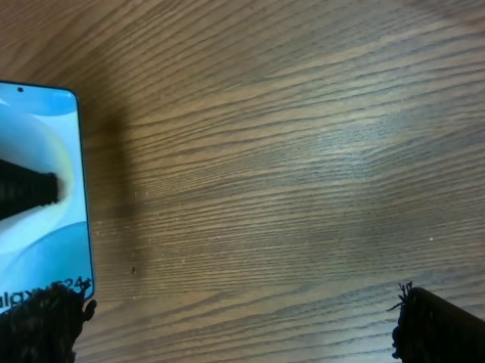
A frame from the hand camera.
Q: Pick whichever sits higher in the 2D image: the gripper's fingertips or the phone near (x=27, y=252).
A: The phone near (x=27, y=252) is higher in the 2D image.
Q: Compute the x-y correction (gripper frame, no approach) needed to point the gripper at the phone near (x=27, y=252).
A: It's 14.2 centimeters to the left and 5.9 centimeters down.
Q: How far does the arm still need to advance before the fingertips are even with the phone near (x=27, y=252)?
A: About 10.3 centimeters.
